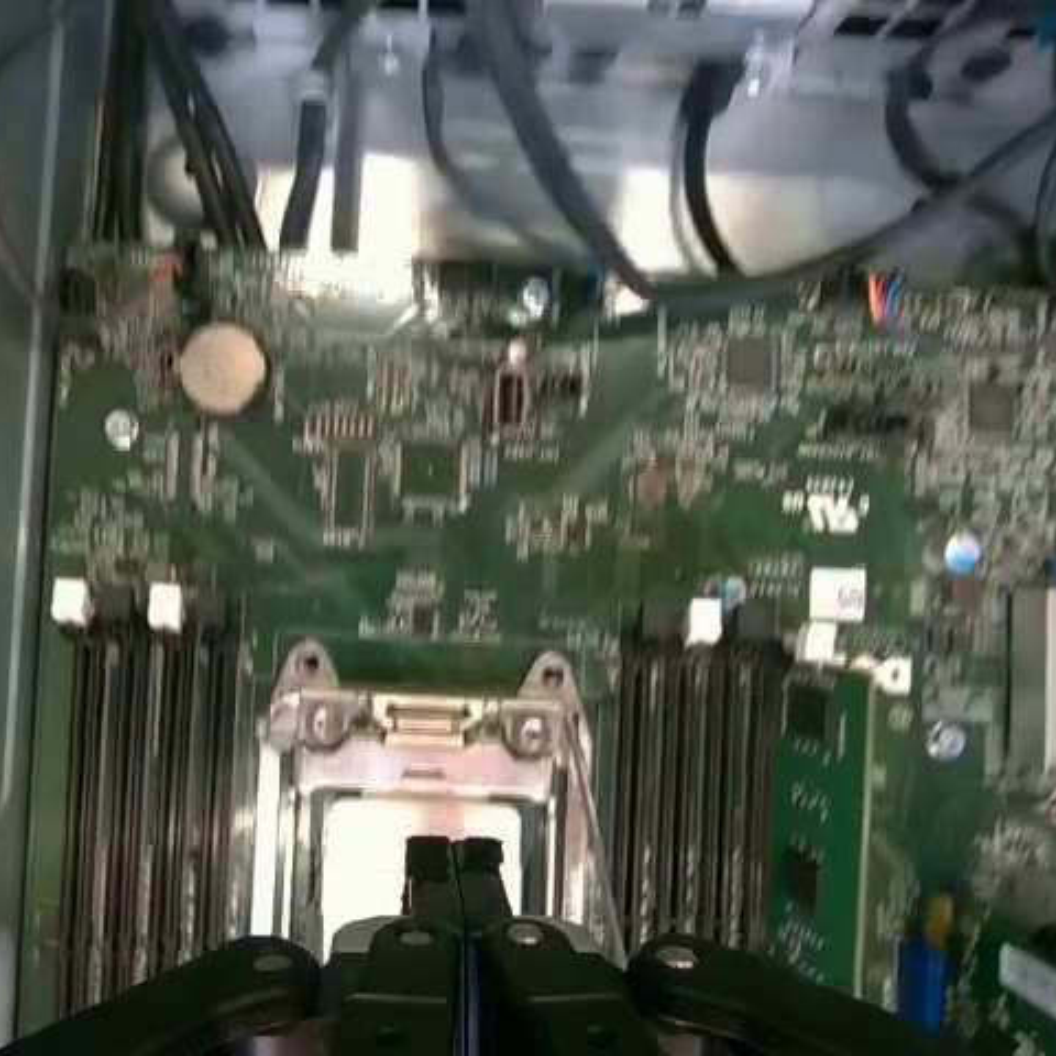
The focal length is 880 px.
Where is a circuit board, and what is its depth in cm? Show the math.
Pixel: (443, 474)
Opposite edges: (42, 637), (1014, 673)
Span in the image = √((1014 - 42)² + (673 - 637)²) = 973 px
True span ≈ 22.5 cm
Distance from the camera = focal length × true span / span in the image = 880 × 22.5 / 973 = 20.3 cm
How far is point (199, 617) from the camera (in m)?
0.187
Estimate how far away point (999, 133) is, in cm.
22.2
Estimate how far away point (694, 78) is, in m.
0.218
